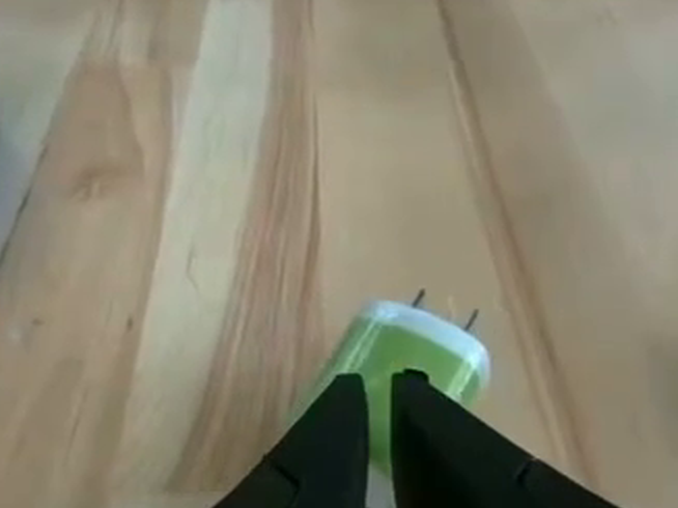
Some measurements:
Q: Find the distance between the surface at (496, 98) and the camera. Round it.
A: 25 cm
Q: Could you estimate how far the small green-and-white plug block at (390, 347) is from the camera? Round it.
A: 12 cm
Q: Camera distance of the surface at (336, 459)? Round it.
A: 7 cm
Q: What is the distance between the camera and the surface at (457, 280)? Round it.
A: 18 cm
